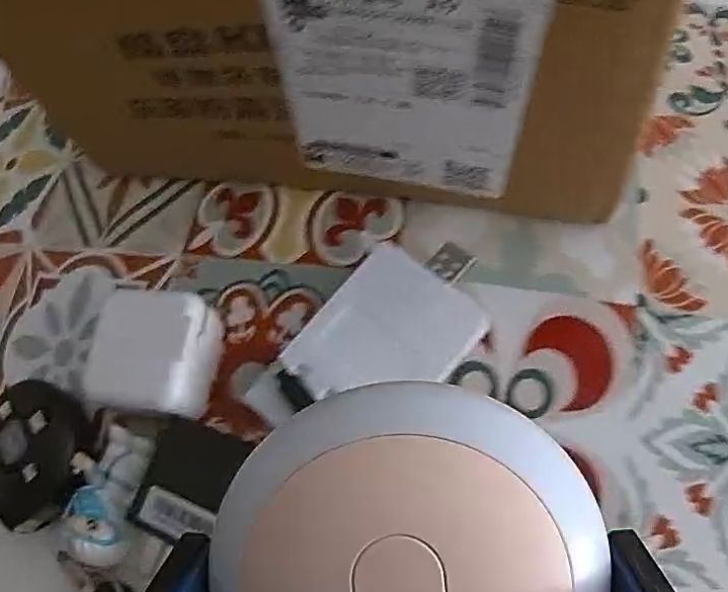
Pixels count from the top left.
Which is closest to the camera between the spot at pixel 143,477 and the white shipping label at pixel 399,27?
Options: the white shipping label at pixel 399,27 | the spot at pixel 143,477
the white shipping label at pixel 399,27
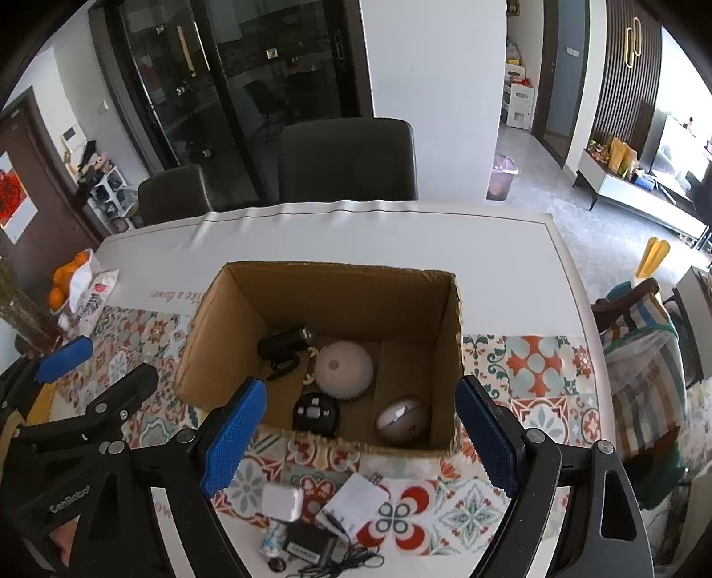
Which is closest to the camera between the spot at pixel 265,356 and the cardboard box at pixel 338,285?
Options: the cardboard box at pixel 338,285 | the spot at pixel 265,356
the cardboard box at pixel 338,285
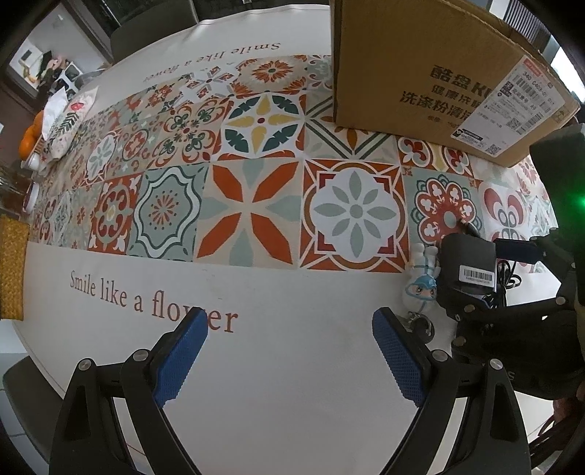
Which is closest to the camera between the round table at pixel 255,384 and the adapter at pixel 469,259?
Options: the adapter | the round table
the adapter
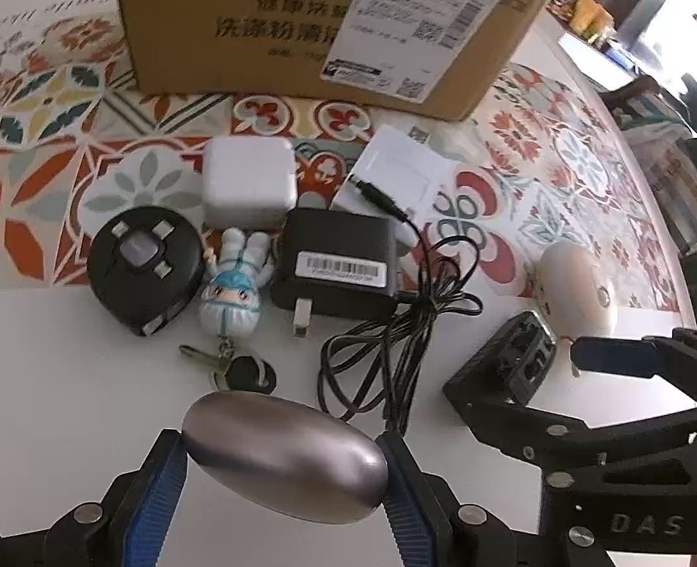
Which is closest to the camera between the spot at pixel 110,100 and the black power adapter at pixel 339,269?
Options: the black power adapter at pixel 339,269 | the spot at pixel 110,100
the black power adapter at pixel 339,269
